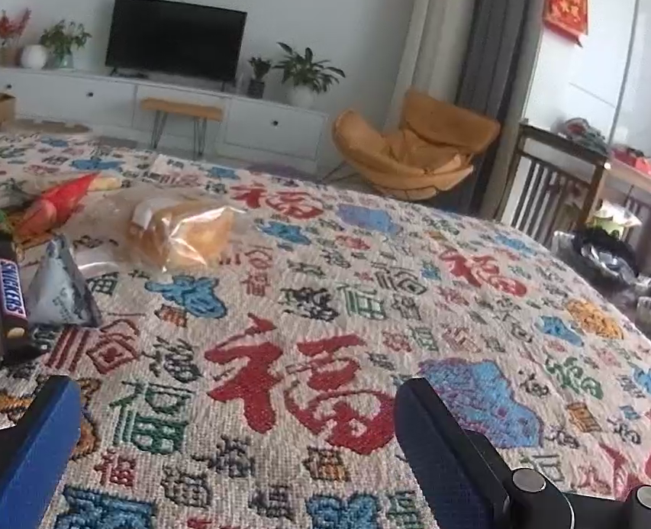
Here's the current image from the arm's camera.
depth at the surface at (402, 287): 43.6 centimeters
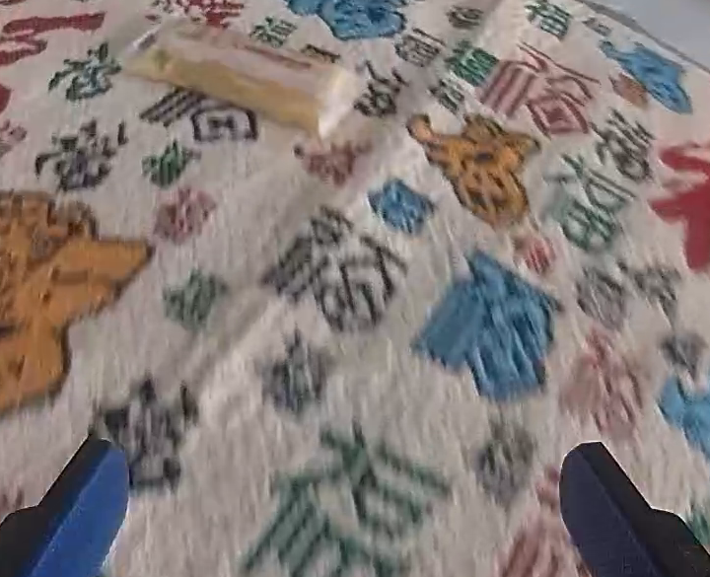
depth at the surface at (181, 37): 24.8 centimeters
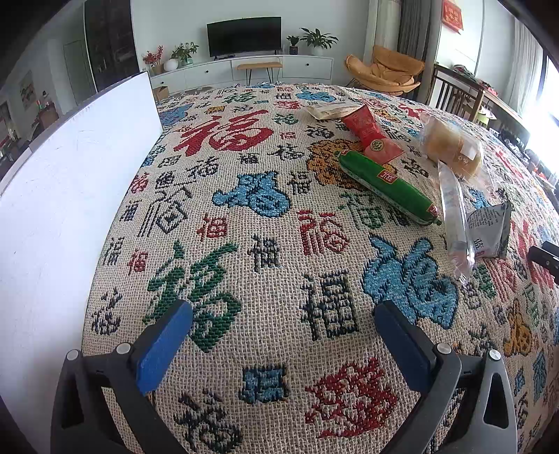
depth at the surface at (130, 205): 15.7 centimeters
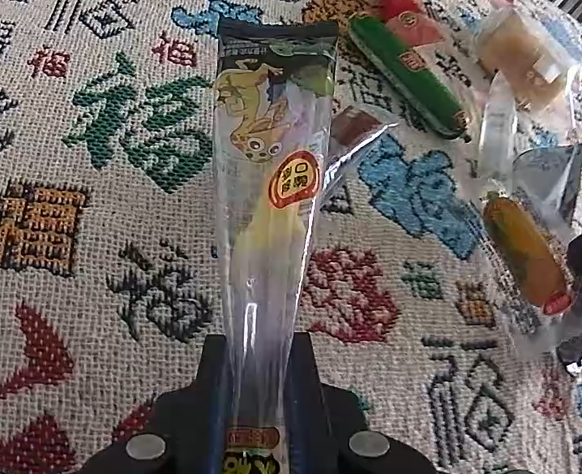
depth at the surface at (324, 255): 19.6 centimeters
